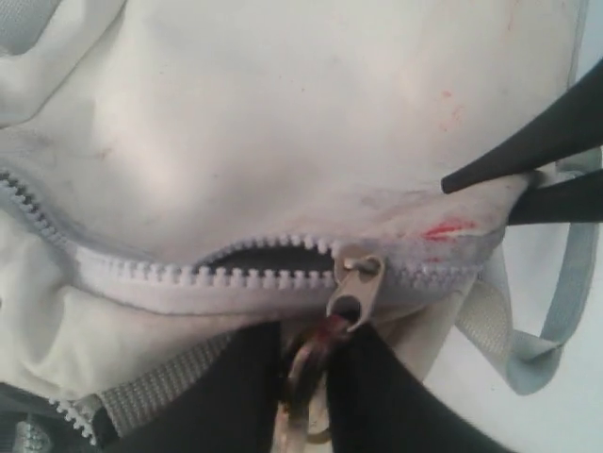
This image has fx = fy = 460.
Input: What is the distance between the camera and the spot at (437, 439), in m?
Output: Approximately 0.063 m
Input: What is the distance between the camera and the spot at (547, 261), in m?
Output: Approximately 0.305 m
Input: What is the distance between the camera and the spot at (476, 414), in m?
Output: Approximately 0.263 m
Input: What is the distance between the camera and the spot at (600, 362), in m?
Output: Approximately 0.295 m
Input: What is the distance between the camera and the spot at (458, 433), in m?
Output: Approximately 0.065 m
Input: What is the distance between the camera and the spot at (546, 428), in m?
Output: Approximately 0.272 m
